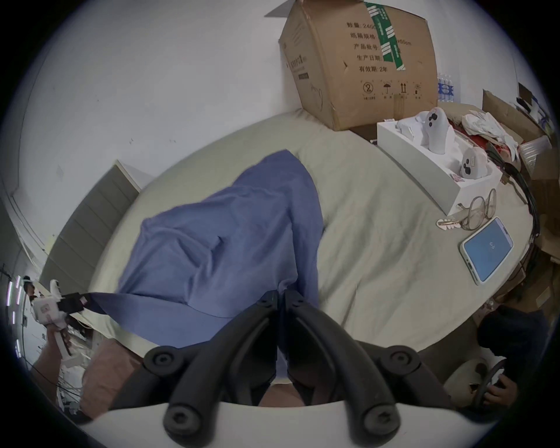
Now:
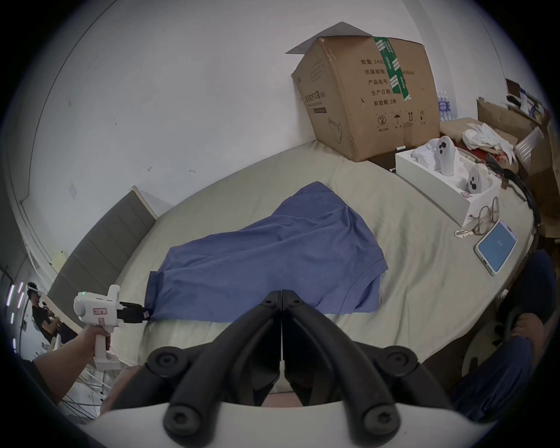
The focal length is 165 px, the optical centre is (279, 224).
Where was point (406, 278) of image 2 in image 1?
[361, 270]
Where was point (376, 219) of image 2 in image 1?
[340, 194]
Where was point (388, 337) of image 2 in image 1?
hidden
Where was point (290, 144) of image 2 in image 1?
[273, 112]
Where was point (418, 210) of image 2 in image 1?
[395, 188]
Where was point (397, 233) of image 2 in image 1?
[361, 212]
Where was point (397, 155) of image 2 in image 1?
[379, 124]
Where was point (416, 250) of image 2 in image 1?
[381, 236]
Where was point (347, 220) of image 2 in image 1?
[302, 193]
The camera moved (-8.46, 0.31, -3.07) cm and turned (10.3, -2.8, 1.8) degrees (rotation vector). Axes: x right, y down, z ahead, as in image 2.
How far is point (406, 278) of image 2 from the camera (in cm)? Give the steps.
Match in image 1: (361, 270)
Lens distortion: too large to triangulate
Depth ~ 20.5 cm
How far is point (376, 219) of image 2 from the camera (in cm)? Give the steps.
Match in image 1: (340, 194)
Lens distortion: too large to triangulate
Depth ~ 32.2 cm
